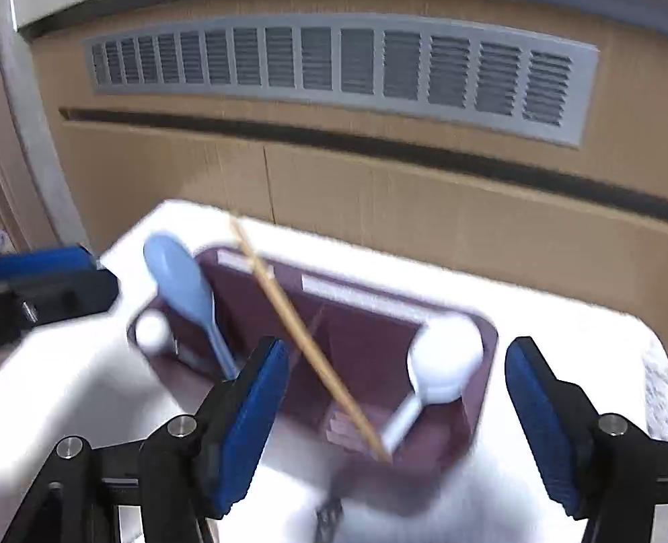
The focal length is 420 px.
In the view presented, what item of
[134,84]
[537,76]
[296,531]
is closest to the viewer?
[296,531]

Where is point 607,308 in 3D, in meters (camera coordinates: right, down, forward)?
(0.261, 0.042, 0.336)

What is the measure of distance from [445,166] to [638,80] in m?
0.178

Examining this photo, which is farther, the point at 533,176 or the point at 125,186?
the point at 125,186

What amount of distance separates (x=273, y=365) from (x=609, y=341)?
1.044 ft

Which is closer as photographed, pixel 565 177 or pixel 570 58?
pixel 570 58

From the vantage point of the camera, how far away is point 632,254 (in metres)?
0.293

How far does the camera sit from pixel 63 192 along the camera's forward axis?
0.665m

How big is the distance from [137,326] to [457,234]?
0.914 feet

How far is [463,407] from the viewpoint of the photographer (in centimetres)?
17.4

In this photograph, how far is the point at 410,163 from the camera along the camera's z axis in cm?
35.4

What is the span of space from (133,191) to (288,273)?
0.441m

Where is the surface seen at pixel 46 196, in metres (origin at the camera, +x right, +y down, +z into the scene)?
(-0.545, -0.121, 0.628)

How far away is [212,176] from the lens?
0.466 metres

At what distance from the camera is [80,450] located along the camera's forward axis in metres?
0.075

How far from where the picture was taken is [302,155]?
393 mm

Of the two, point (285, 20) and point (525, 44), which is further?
point (285, 20)

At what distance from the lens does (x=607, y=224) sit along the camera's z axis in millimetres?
290

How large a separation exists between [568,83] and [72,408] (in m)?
0.467

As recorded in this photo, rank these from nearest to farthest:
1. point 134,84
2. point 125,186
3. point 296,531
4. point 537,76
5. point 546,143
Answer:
point 296,531
point 537,76
point 546,143
point 134,84
point 125,186

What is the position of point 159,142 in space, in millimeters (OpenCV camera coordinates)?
(-224, -155, 473)

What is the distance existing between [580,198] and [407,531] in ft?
0.942

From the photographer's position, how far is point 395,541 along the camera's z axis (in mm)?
213
